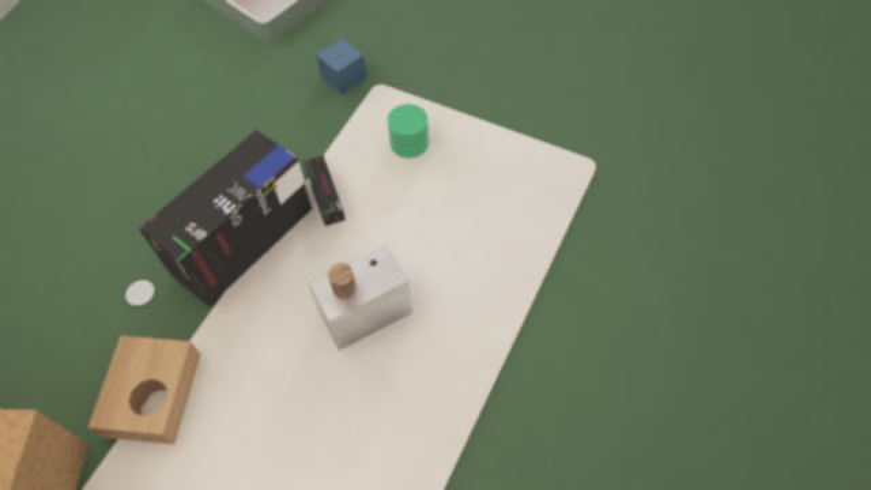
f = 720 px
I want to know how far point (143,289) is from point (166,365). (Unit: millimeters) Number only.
93

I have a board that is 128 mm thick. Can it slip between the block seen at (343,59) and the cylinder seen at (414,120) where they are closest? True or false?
False

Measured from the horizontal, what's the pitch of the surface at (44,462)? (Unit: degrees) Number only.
90

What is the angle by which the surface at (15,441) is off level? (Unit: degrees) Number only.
0

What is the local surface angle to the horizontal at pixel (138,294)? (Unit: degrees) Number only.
0

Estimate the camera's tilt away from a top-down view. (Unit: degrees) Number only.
31

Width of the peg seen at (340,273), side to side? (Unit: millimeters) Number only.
18

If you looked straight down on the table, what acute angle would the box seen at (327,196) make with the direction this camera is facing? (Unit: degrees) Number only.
18

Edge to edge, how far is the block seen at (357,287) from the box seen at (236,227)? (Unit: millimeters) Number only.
77

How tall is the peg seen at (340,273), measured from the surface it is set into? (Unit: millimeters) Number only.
23

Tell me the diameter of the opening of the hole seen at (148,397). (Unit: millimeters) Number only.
28

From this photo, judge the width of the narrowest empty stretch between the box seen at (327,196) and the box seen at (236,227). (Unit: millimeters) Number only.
5

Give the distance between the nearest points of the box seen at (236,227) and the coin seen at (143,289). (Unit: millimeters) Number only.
17

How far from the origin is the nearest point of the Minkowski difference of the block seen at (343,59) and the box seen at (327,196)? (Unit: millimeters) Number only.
90

